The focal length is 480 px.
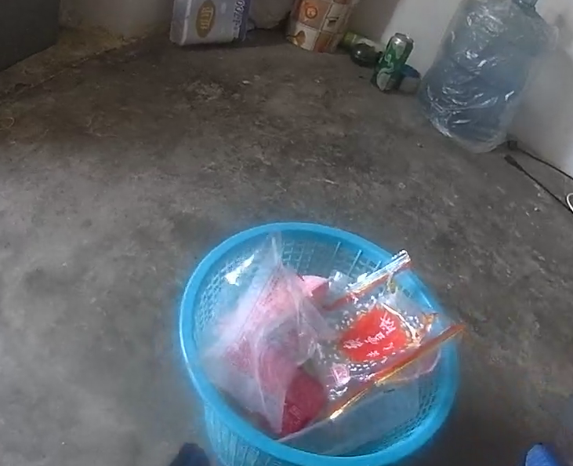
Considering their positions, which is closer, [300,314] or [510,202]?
[300,314]

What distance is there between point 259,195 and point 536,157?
3.134ft

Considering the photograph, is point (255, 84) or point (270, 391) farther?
point (255, 84)

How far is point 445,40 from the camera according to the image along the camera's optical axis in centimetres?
118.6

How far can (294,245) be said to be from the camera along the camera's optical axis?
510 mm

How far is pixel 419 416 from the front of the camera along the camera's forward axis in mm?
392

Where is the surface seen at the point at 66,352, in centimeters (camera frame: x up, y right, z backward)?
(-13.8, -28.9, -56.7)

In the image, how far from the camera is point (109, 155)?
84.3 cm

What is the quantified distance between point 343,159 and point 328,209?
0.175 m

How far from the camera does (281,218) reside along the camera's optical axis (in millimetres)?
835

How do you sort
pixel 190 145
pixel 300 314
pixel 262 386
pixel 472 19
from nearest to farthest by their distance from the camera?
pixel 262 386 < pixel 300 314 < pixel 190 145 < pixel 472 19

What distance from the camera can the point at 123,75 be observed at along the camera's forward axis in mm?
1049

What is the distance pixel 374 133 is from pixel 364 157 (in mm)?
117

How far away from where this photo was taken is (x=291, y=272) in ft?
1.344

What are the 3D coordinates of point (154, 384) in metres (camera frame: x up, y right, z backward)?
(-0.180, -0.170, -0.569)

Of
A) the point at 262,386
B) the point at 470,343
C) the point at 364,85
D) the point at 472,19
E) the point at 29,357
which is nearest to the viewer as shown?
the point at 262,386

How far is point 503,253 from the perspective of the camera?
3.092ft

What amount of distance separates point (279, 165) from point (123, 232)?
0.341m

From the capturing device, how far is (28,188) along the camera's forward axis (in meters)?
0.746

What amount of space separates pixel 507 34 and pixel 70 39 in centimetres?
109.0

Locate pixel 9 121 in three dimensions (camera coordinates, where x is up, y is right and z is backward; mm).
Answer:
(248, -567, -853)

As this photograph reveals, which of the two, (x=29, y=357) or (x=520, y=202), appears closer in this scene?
(x=29, y=357)

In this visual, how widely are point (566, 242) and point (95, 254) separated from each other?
1045 mm
